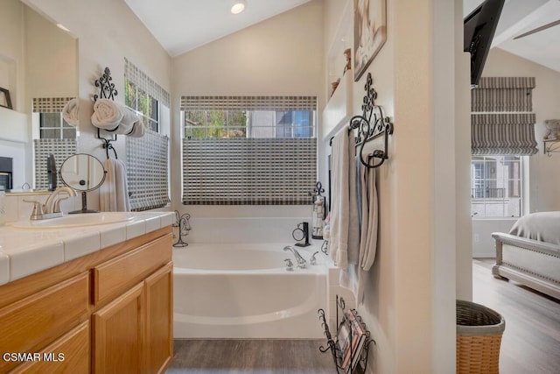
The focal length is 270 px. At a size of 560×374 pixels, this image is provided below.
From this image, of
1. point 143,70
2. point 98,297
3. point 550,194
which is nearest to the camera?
point 98,297

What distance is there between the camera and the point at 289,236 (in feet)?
10.2

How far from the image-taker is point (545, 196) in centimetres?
421

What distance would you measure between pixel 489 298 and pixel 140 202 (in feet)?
11.5

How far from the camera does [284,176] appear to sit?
3172mm

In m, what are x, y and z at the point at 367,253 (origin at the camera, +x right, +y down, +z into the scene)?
(0.43, 0.33, 1.34)

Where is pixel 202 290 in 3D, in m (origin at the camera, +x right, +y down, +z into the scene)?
(-0.58, 0.78, 2.06)

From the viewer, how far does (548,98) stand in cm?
421

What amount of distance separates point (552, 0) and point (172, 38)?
329 cm

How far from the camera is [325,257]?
239 cm

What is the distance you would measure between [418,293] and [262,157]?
7.60 feet

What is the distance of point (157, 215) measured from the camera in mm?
1341

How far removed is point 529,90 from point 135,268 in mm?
5684

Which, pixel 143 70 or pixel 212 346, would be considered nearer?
pixel 212 346

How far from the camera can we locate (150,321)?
1.25 meters

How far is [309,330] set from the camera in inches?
78.7

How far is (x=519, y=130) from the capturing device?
4.18 m

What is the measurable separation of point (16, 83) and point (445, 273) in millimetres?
2086

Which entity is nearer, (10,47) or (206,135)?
(10,47)

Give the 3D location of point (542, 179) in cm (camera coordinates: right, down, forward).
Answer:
(407, -12, 423)

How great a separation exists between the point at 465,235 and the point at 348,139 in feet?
2.49

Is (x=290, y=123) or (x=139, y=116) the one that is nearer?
(x=139, y=116)

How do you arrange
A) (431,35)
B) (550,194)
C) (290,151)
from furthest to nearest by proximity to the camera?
1. (550,194)
2. (290,151)
3. (431,35)
